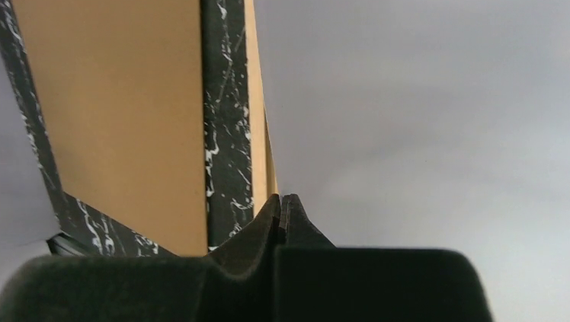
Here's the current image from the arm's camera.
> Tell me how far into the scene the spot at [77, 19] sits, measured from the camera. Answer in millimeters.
371 millimetres
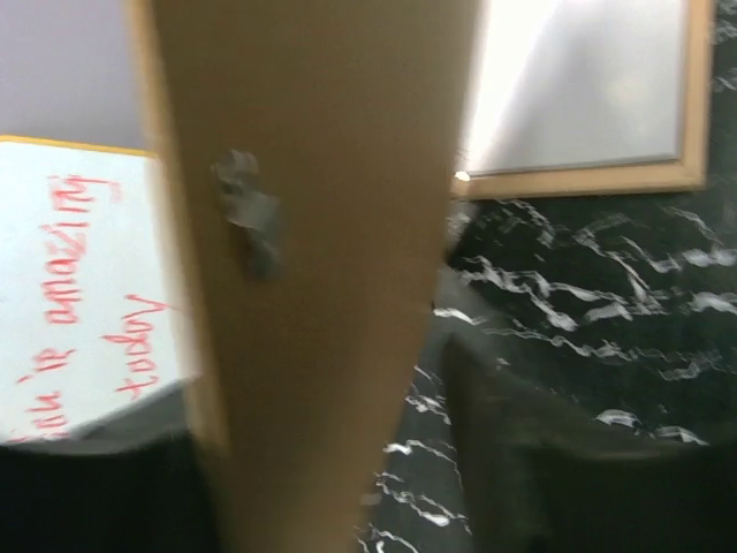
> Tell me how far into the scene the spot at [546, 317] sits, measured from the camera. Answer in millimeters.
431 millimetres
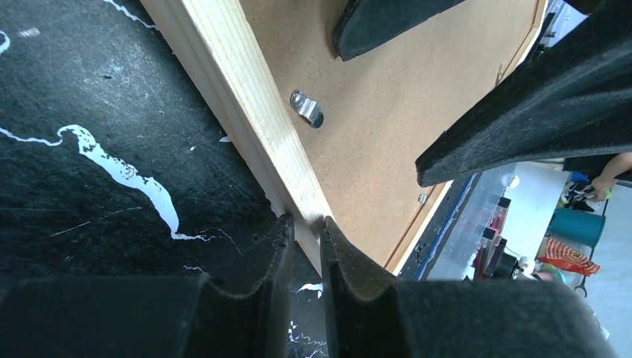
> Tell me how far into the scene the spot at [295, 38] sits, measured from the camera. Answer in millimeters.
115 millimetres
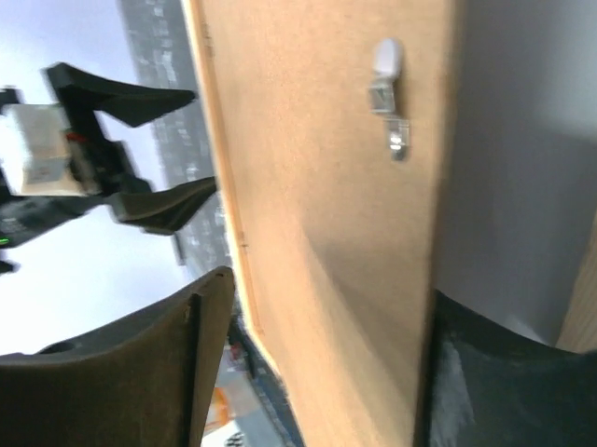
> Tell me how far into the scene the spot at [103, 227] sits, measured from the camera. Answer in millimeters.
860 millimetres
